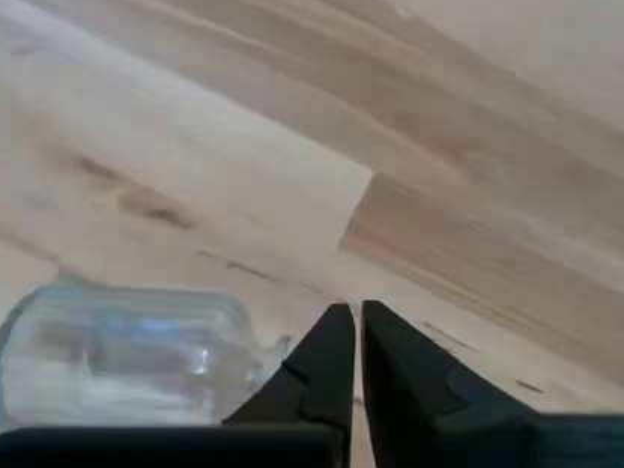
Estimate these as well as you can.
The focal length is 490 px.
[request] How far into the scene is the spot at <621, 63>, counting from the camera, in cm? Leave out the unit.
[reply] 16.2
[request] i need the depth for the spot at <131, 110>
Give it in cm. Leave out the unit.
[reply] 18.3
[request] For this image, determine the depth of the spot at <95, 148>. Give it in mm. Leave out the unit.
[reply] 188
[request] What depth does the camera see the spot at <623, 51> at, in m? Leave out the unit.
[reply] 0.161
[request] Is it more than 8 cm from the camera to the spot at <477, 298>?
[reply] Yes.
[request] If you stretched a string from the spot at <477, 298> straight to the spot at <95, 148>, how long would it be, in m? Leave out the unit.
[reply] 0.158
